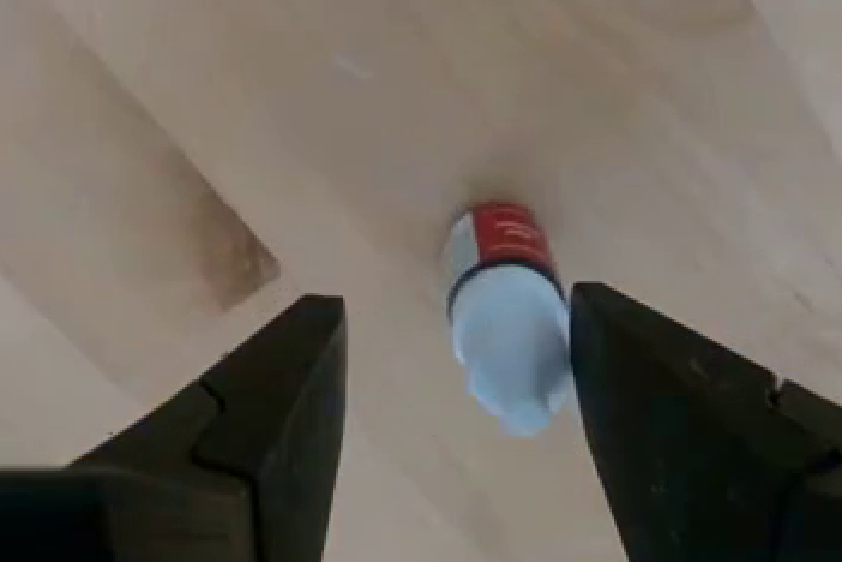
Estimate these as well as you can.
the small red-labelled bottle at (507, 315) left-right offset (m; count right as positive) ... 0.006
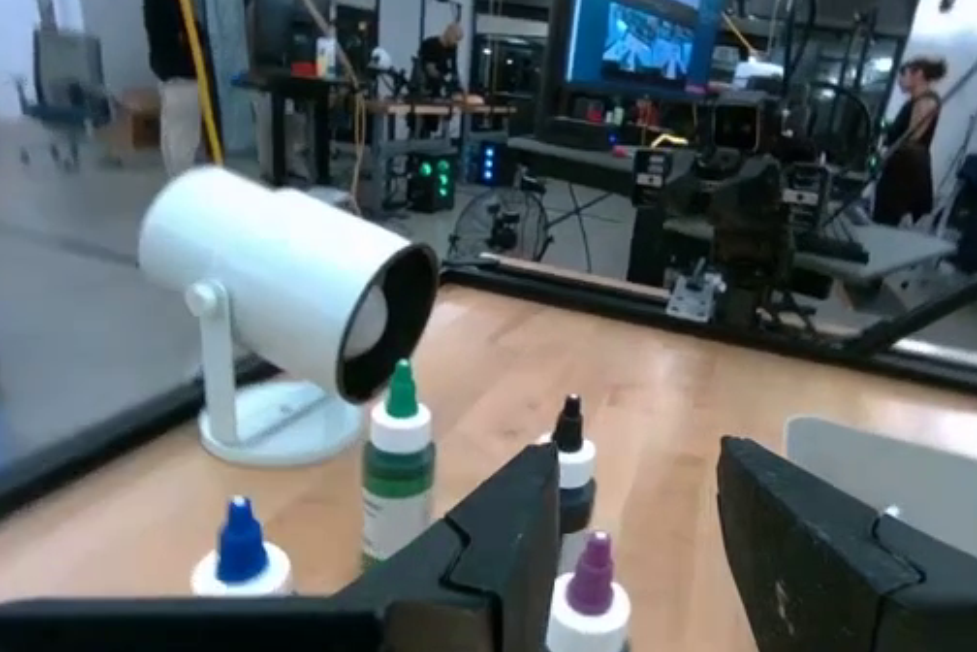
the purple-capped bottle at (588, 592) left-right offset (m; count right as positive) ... -0.006
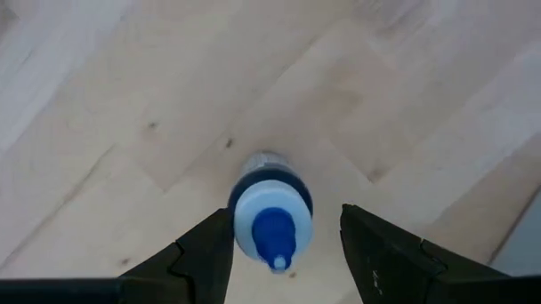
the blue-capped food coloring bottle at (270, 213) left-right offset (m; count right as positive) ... -0.006
